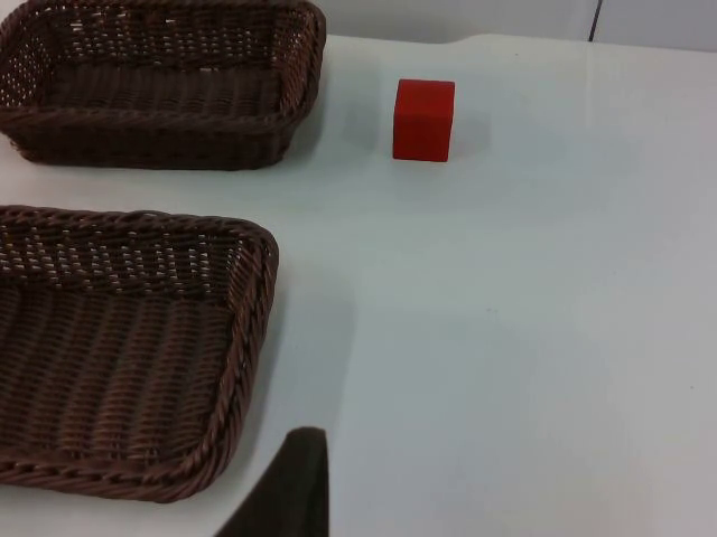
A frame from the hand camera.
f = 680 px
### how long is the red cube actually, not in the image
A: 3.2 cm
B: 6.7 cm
B

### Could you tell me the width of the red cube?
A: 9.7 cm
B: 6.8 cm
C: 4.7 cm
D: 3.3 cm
C

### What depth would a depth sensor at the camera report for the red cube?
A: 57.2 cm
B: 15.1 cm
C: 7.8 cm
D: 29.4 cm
A

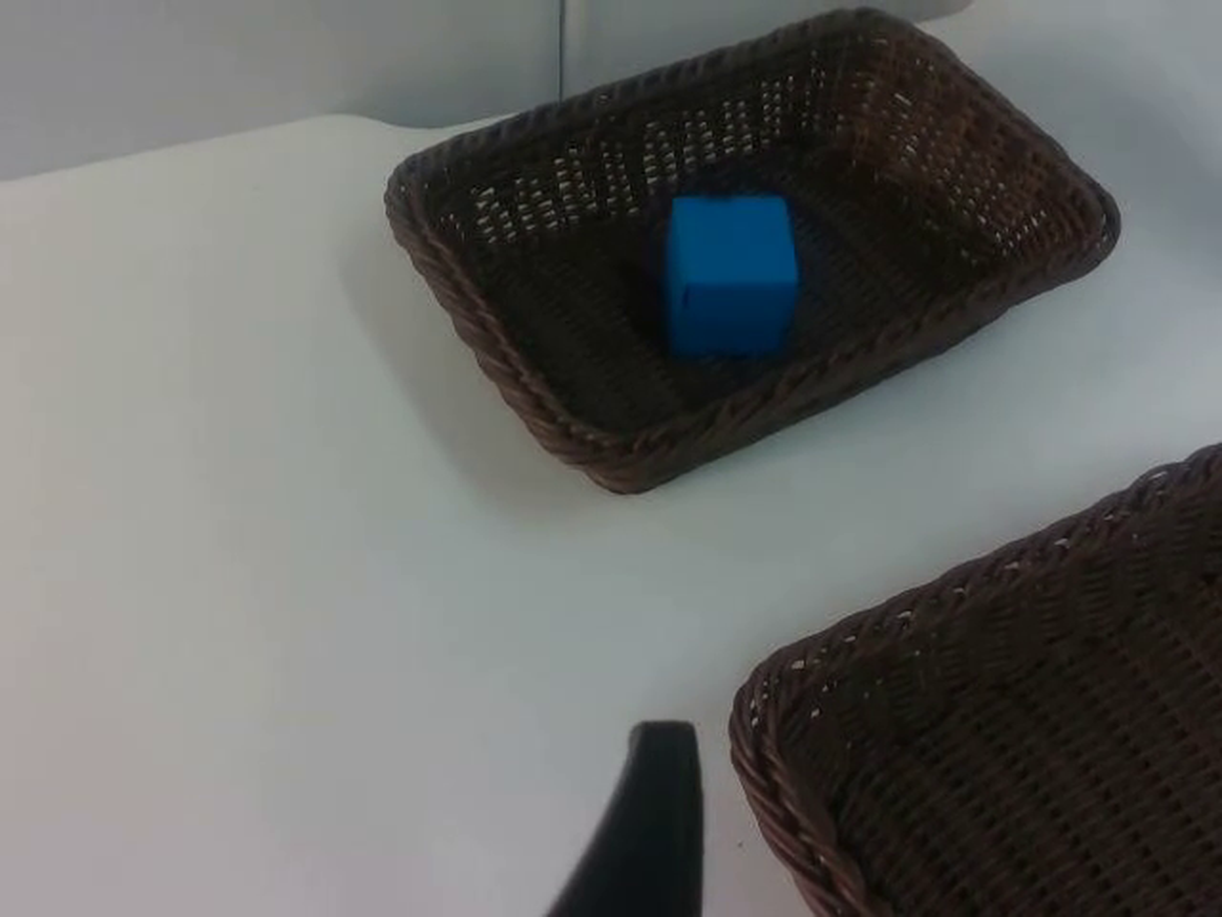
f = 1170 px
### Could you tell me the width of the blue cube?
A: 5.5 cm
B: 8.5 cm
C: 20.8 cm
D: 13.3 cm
A

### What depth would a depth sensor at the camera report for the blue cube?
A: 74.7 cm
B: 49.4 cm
B

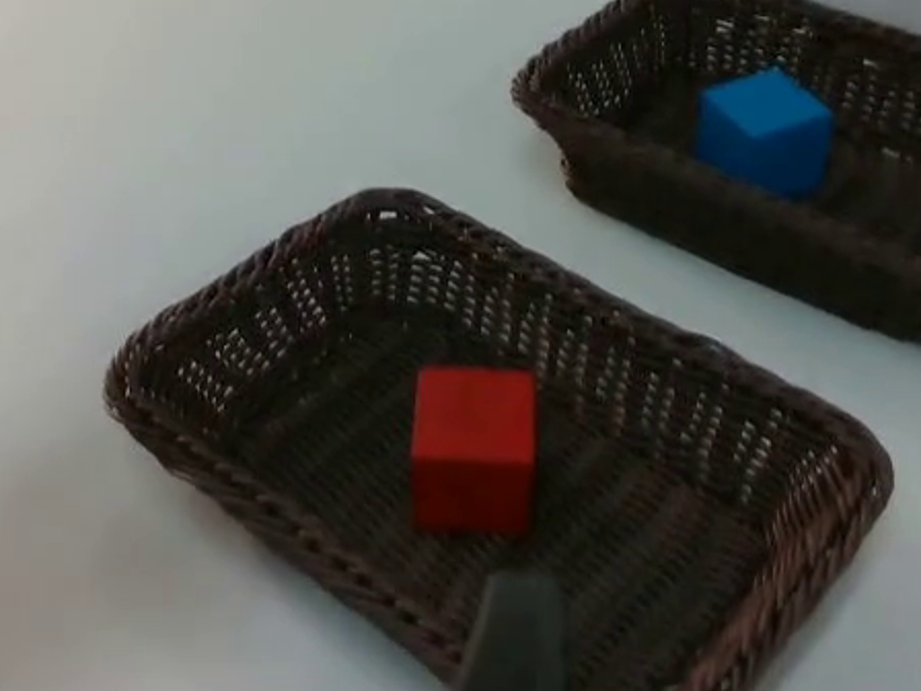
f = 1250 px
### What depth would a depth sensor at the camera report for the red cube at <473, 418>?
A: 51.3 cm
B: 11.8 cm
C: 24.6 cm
A

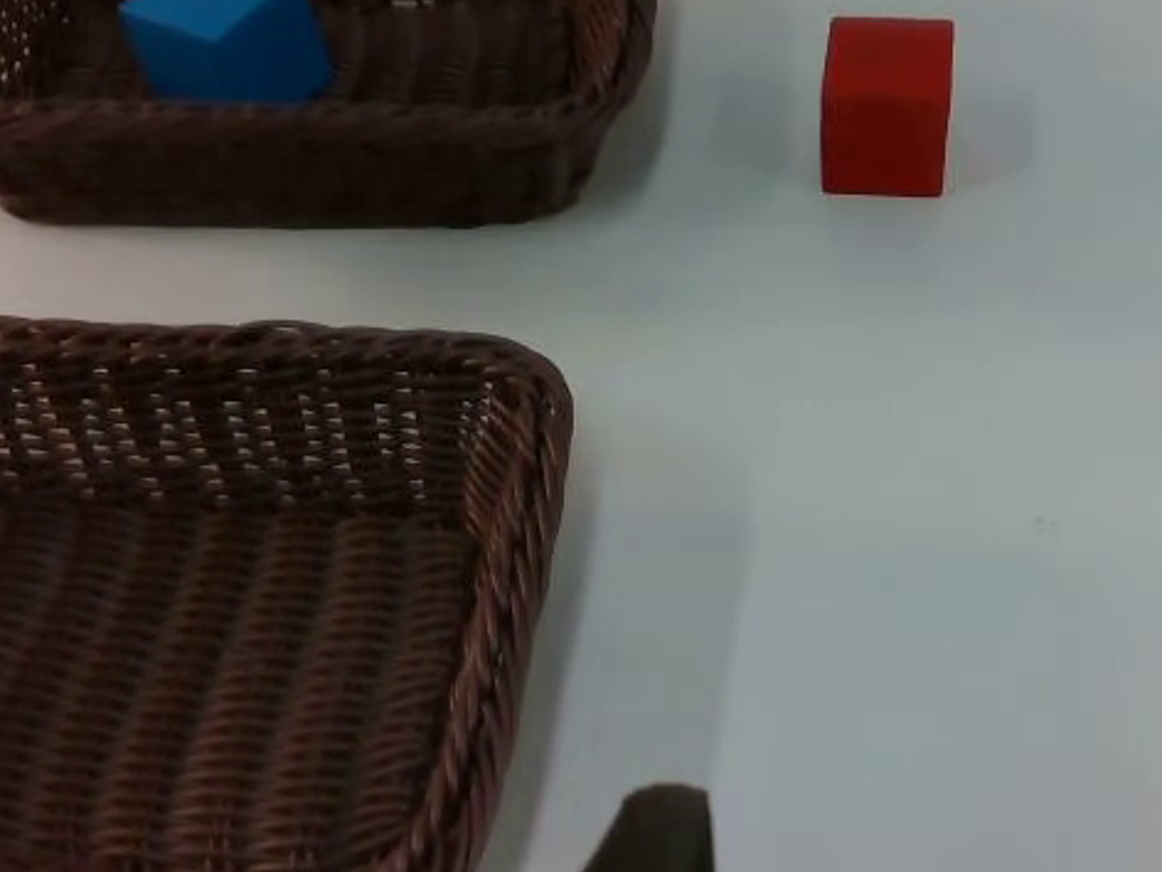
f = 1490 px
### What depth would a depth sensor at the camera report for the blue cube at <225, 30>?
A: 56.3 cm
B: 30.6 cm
A

